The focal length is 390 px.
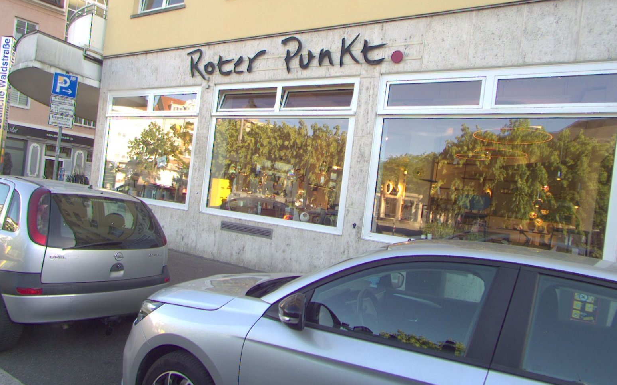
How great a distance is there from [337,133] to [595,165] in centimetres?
802

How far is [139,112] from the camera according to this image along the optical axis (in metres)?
10.9

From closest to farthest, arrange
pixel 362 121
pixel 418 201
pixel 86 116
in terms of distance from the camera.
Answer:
pixel 362 121
pixel 418 201
pixel 86 116

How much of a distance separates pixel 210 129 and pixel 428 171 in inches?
249

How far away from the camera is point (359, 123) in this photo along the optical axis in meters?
6.62

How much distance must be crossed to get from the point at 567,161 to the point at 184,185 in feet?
36.2

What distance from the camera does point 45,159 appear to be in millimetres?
24138

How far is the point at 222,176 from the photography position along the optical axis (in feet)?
28.3

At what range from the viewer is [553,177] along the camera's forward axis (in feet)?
51.3

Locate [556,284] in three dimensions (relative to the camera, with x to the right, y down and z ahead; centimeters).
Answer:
(100, 36, 162)

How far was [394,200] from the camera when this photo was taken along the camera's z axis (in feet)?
63.2

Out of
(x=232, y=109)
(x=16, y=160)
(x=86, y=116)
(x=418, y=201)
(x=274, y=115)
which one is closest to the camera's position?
(x=274, y=115)

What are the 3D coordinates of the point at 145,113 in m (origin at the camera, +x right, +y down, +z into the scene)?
(-4.59, -2.14, 11.02)

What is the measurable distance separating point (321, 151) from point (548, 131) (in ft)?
23.2

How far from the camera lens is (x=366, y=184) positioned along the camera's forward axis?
6.49 m

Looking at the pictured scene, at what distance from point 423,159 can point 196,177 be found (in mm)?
6515

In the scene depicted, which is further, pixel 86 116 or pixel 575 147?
pixel 86 116

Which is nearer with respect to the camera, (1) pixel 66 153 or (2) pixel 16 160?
(2) pixel 16 160

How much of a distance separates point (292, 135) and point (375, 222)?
9.84m

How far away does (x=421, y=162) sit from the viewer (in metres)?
11.5

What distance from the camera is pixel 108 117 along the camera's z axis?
999 cm

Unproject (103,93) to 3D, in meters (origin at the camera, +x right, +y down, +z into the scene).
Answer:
(-5.30, -2.47, 10.10)

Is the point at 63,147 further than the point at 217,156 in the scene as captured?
Yes
